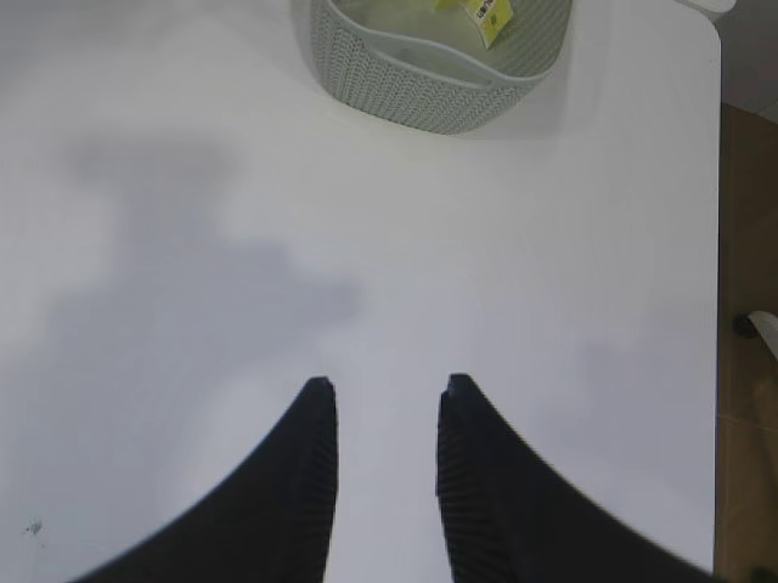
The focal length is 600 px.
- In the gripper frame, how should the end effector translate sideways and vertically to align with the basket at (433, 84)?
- 3cm to the right / 3cm up.
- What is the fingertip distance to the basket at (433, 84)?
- 26cm.
